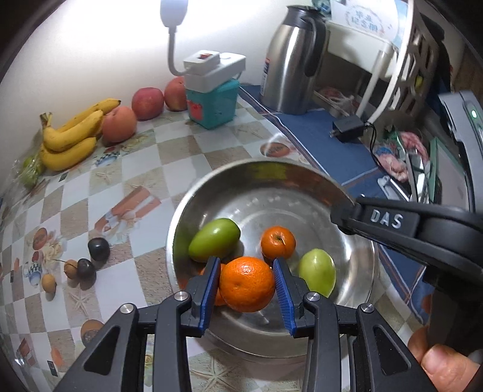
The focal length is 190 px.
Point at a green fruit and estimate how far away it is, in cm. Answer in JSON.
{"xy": [217, 238], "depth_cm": 17.1}
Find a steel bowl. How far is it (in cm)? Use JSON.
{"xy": [260, 194], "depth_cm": 24.0}
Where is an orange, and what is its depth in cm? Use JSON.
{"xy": [247, 281], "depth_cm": 10.6}
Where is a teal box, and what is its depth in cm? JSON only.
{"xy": [212, 109], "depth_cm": 27.2}
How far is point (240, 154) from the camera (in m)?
0.278
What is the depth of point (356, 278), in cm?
17.9
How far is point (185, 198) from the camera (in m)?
0.190
